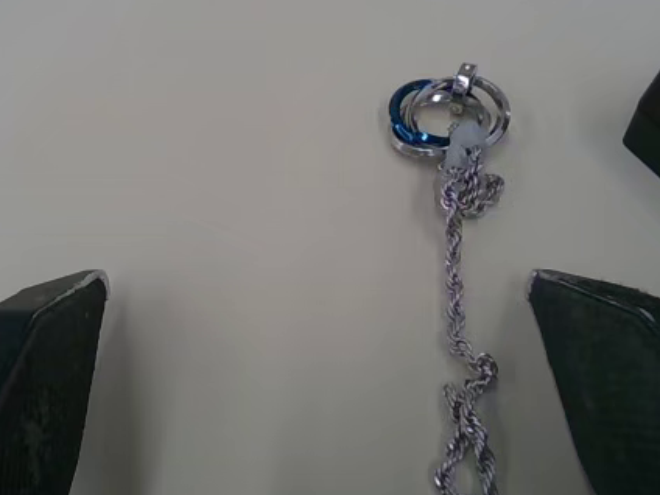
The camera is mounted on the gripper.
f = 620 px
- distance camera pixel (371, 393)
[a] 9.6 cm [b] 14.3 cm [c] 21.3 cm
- [a]
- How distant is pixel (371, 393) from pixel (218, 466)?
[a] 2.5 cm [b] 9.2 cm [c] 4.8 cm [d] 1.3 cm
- [a]
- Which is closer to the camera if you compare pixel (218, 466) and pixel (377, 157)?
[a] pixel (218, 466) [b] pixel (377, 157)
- [a]
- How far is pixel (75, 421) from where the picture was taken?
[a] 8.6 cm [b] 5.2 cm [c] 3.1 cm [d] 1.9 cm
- [a]
